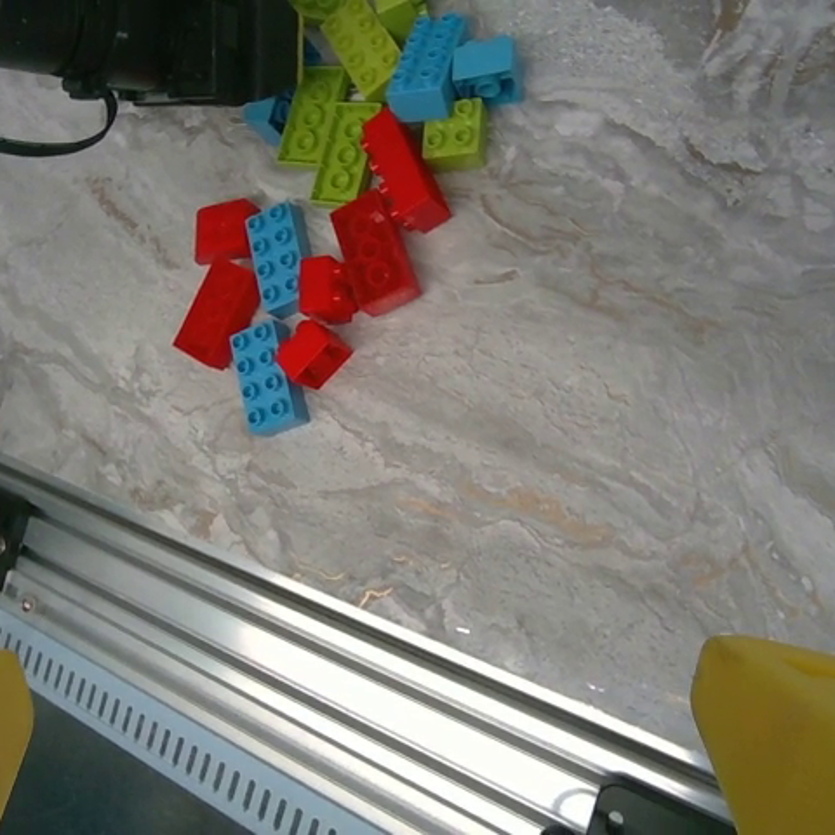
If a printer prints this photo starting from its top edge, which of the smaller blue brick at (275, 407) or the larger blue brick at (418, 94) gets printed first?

the larger blue brick

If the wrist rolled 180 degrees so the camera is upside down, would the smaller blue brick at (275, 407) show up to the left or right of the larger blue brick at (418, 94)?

right

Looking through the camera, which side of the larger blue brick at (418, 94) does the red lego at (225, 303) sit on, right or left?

left

